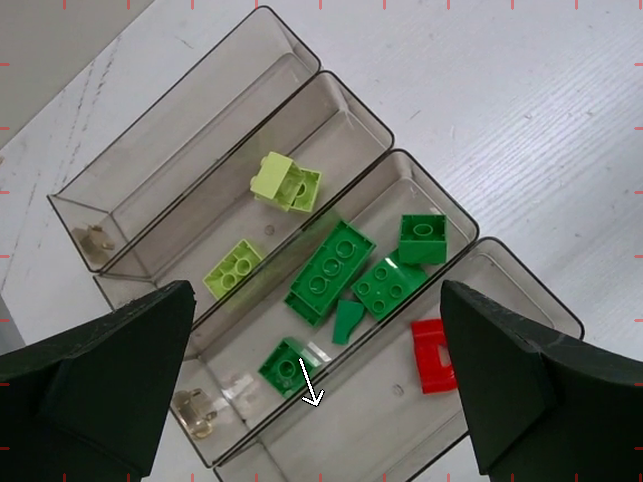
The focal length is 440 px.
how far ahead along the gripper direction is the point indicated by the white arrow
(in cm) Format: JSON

{"result_cm": 2.9}

